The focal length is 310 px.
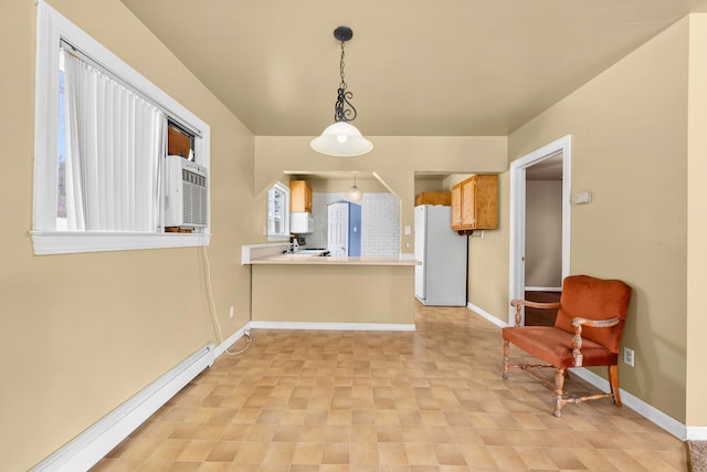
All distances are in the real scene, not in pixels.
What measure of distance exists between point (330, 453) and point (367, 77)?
8.50ft

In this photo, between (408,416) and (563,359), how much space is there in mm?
1086

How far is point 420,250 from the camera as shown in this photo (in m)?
5.42

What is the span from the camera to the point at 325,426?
1941mm

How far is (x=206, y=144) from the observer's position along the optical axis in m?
2.74

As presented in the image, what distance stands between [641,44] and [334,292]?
3.50 metres

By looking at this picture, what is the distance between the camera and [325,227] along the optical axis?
22.5 ft

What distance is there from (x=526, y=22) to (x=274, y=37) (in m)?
1.56

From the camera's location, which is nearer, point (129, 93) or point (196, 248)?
point (129, 93)

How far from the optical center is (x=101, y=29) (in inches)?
65.4

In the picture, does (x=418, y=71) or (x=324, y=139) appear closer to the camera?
(x=324, y=139)

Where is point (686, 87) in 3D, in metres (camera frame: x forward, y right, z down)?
(1.84, 1.95, -0.87)

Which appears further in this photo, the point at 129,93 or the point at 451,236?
the point at 451,236

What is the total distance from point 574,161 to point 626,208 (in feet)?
2.17

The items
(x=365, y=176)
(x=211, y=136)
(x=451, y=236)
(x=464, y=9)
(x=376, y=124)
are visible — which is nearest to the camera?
(x=464, y=9)

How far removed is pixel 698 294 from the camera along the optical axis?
1825mm

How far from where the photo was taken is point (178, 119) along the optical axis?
2363 mm

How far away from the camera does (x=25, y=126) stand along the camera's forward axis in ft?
4.27

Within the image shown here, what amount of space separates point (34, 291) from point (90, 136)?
2.66 ft

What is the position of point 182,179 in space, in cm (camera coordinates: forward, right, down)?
(222, -121, -40)

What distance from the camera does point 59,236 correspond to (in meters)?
1.42

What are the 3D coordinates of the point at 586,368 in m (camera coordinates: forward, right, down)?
(2.62, 1.94, 1.11)

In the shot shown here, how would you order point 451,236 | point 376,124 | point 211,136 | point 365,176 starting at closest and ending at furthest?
point 211,136 < point 376,124 < point 451,236 < point 365,176
